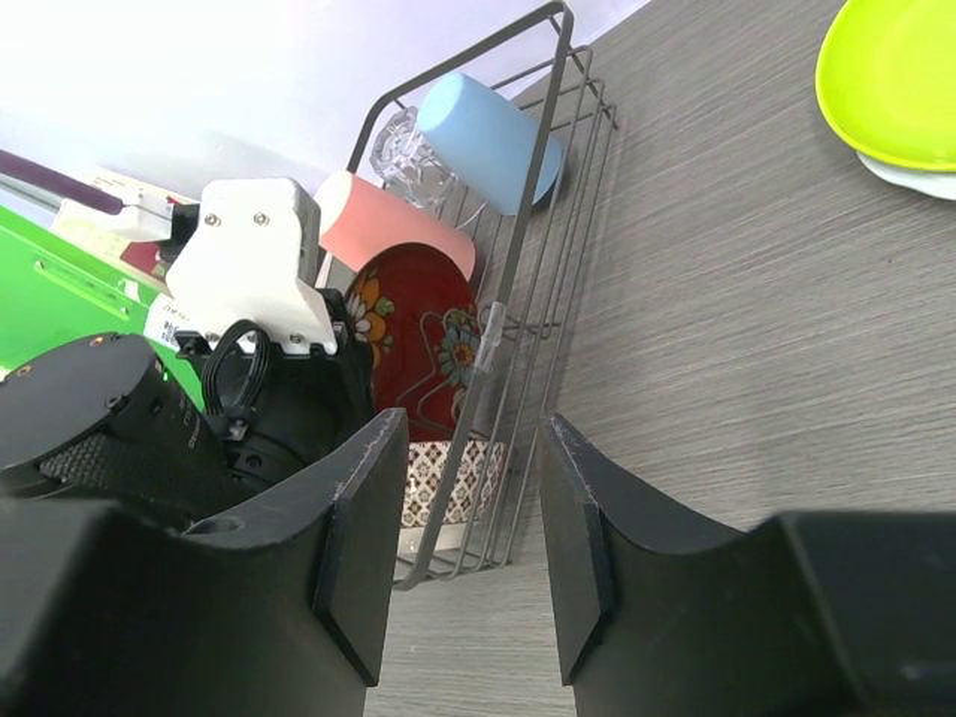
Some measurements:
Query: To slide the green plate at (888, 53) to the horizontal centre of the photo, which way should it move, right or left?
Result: left
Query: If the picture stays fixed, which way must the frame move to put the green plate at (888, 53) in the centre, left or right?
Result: right
